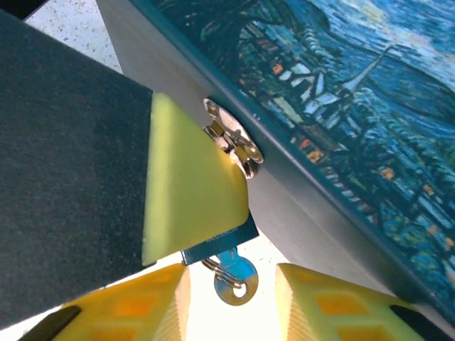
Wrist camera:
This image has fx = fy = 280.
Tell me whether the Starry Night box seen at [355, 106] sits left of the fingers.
no

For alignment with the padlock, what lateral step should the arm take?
left 4 millimetres

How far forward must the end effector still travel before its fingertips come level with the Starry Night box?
approx. 8 millimetres

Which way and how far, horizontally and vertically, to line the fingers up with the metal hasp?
left 1 millimetre and up 43 millimetres

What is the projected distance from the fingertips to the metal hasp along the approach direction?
approx. 12 millimetres

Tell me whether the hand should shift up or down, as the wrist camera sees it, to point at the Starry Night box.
up

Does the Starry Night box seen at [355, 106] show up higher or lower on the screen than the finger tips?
higher

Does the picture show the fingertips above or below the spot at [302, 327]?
above

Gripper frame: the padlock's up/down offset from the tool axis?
up 18 millimetres

